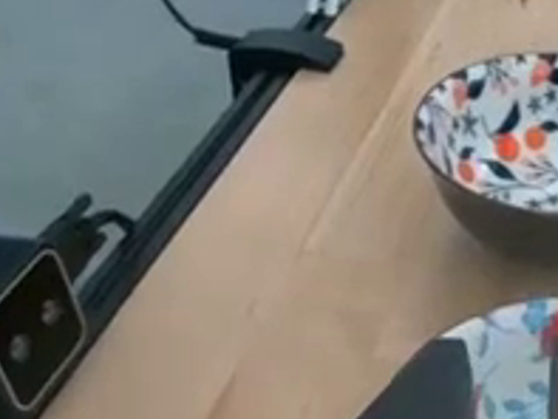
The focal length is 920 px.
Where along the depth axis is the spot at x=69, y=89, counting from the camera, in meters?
Around 2.253 meters.
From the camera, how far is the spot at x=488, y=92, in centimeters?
Around 39.6 centimeters.
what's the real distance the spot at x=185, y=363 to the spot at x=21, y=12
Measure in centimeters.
Around 245.1 centimeters.
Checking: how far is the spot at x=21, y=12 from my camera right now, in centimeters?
Around 263.7 centimeters.
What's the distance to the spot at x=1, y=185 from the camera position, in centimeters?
Around 196.1 centimeters.
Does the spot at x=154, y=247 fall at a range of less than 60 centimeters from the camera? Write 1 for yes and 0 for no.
1
